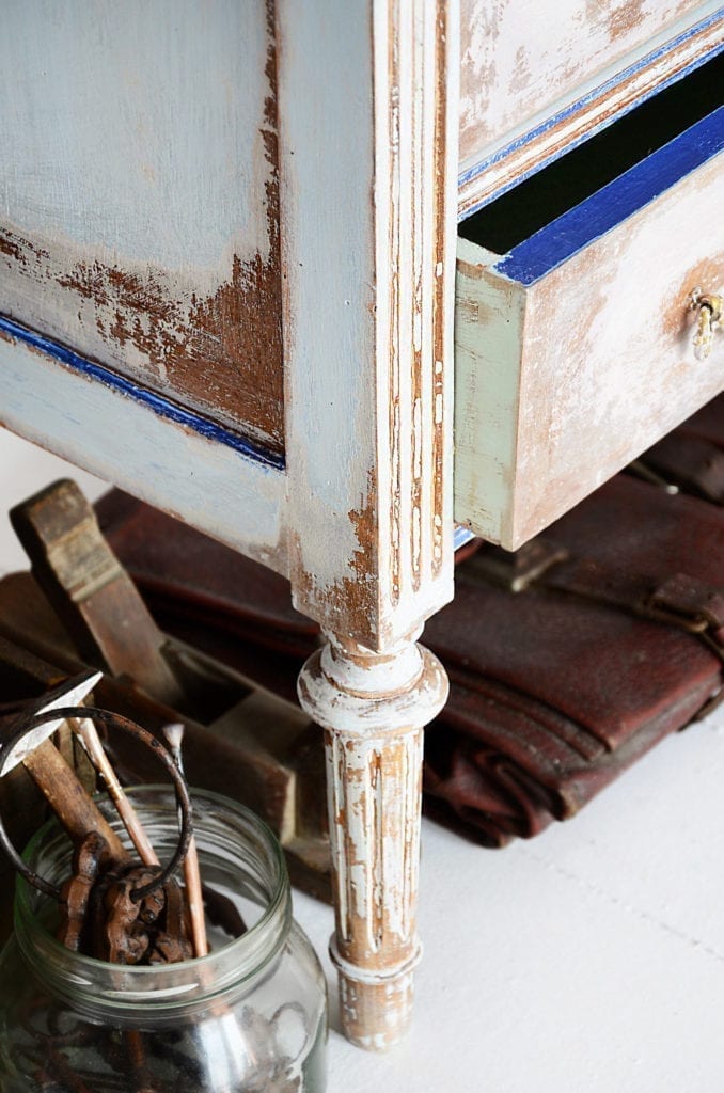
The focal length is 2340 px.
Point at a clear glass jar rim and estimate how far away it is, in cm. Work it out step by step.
Position in the image: (162, 975)
Endpoints: (27, 953), (288, 905)
Span in pixels = √((288 − 27)² + (953 − 905)²) = 265 px
Real span ≈ 10.9 cm
Depth = focal length × real span ÷ span in pixels = 2340 × 10.9 ÷ 265 = 96.2 cm
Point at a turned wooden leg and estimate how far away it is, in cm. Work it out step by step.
Position in the image: (375, 821)
Endpoints: (368, 650), (375, 1047)
Span in pixels = √((375 − 368)² + (1047 − 650)²) = 397 px
Real span ≈ 17.4 cm
Depth = focal length × real span ÷ span in pixels = 2340 × 17.4 ÷ 397 = 102.6 cm
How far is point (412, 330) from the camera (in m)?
0.858
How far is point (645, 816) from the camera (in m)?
1.261
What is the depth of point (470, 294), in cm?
87.0
